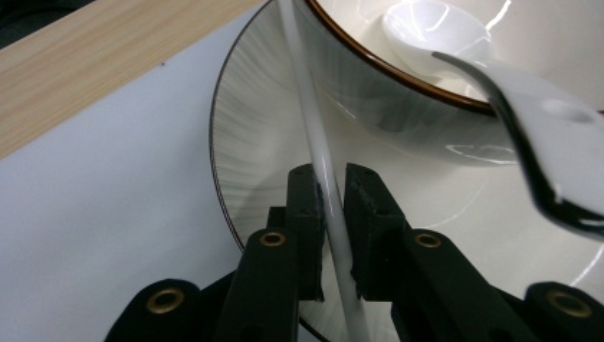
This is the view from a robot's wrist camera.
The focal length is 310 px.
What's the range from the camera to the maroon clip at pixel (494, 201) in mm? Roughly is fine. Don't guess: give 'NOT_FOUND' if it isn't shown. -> NOT_FOUND
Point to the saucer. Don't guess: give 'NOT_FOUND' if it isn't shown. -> (265, 121)
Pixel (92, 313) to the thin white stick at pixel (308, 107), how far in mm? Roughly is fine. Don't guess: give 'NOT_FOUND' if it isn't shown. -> about 112 mm
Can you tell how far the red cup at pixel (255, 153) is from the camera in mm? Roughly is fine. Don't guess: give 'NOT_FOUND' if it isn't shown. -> NOT_FOUND
